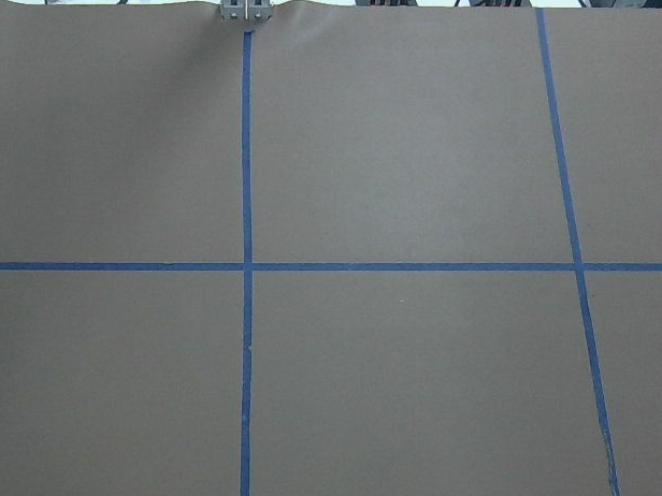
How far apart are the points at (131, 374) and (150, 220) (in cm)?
20.0
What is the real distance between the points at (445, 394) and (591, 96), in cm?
47.2
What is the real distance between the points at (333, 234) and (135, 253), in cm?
24.1
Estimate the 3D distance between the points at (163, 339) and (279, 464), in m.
0.196
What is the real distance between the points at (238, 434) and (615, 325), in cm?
46.0
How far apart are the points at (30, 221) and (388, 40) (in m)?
0.537
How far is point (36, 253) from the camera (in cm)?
90.3
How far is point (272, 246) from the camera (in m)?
0.913
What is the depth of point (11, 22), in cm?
102.1
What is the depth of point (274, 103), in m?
0.984
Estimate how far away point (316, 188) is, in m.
0.941
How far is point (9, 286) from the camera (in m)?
0.890
